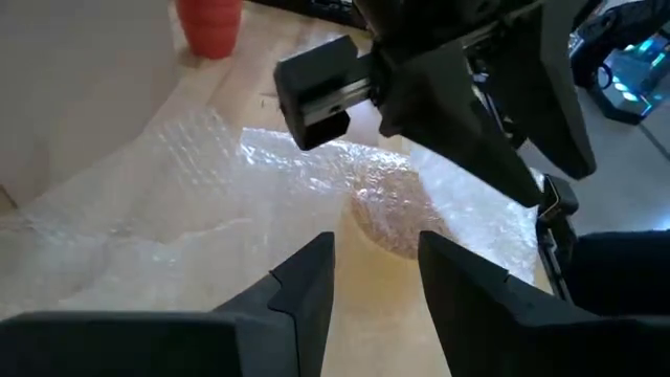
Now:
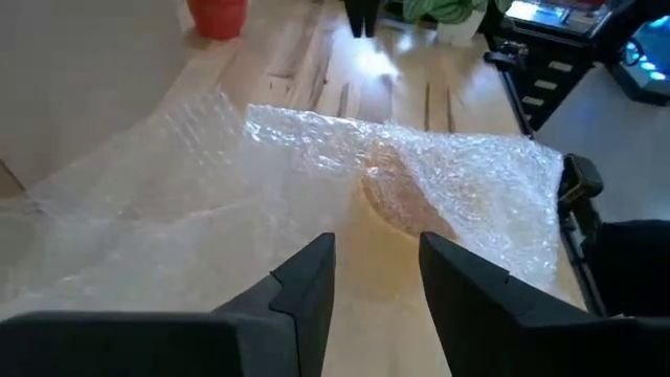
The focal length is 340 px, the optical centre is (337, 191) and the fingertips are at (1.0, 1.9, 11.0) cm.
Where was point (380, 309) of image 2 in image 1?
[371, 326]
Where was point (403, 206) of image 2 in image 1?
[390, 227]
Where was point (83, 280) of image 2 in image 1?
[78, 301]
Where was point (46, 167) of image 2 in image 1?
[40, 185]
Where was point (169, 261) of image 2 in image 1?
[163, 281]
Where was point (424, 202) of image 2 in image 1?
[410, 223]
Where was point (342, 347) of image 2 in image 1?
[335, 363]
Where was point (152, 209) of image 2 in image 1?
[146, 228]
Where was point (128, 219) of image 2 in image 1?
[122, 237]
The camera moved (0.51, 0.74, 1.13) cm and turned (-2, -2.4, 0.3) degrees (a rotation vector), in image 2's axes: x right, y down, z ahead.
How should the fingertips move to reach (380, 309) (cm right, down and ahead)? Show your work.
In image 1: (371, 326)
Lens distortion: small
Corrected for the turn = (371, 326) rotated by (2, 2.4, -0.3) degrees = (386, 313)
Disparity in x = 386 − 380 = 6 px, too small to triangulate
Depth by eye ≈ 27.6 cm
Right of the camera = (x − centre x) × depth / focal length = (380 − 337) × 27.6 / 340 = 3.5 cm
Down from the camera = (y − centre y) × depth / focal length = (309 − 191) × 27.6 / 340 = 9.6 cm
From the fingertips = (right, down, depth) − fingertips = (3.5, 9.6, 27.6) − (1.0, 1.9, 11.0) = (2.5, 7.7, 16.6) cm
Between the fingers? no
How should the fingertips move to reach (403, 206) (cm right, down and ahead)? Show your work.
In image 1: (390, 227)
Lens distortion: small
Corrected for the turn = (390, 227) rotated by (2, 2.4, -0.3) degrees = (405, 215)
Disparity in y = 215 − 206 = 9 px, too small to triangulate
Depth by eye ≈ 22.7 cm
Right of the camera = (x − centre x) × depth / focal length = (403 − 337) × 22.7 / 340 = 4.4 cm
Down from the camera = (y − centre y) × depth / focal length = (206 − 191) × 22.7 / 340 = 1.0 cm
From the fingertips = (right, down, depth) − fingertips = (4.4, 1.0, 22.7) − (1.0, 1.9, 11.0) = (3.4, -0.9, 11.7) cm
Between the fingers? no
